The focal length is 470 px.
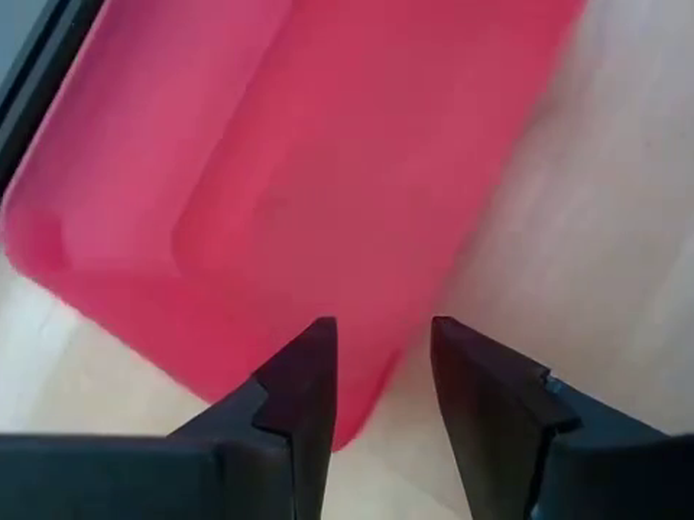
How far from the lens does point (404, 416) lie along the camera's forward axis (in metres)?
0.165

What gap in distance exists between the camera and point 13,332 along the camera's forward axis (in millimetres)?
212

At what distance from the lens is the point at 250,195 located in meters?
0.191

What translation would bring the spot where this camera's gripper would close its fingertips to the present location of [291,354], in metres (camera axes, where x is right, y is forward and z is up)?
(-0.019, -0.025, 0.003)

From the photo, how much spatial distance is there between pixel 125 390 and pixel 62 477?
180mm

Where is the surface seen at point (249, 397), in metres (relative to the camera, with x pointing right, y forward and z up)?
(-0.014, 0.068, -0.020)

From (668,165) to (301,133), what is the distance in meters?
0.131

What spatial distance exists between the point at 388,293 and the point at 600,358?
2.89 inches

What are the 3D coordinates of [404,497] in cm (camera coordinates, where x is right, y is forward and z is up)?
(2.0, 16.2, -8.3)

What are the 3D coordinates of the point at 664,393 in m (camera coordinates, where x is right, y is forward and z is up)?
(0.100, 0.147, -0.042)

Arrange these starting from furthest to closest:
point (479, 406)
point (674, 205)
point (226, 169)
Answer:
1. point (226, 169)
2. point (674, 205)
3. point (479, 406)

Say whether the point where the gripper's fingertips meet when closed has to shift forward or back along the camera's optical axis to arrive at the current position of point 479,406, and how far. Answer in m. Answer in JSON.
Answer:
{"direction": "back", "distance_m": 0.031}

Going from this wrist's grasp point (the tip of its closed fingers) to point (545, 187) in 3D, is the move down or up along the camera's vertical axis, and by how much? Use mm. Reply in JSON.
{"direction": "up", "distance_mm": 46}

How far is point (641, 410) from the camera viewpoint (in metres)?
0.148

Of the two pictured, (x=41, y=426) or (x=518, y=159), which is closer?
(x=518, y=159)

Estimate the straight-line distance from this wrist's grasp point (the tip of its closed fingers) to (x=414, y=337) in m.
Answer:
0.061

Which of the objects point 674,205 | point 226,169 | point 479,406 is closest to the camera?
point 479,406

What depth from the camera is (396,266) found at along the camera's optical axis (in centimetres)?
17.3

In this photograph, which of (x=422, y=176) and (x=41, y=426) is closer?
(x=422, y=176)

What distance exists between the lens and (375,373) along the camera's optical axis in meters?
0.170

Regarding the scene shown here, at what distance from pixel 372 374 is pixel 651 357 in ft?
0.299

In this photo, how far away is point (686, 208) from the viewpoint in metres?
0.152

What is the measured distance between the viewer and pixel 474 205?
0.169m

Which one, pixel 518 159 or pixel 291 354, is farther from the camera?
pixel 518 159

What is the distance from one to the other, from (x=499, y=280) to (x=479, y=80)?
0.075 metres

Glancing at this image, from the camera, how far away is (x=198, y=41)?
173 mm

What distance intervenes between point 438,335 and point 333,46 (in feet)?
0.459
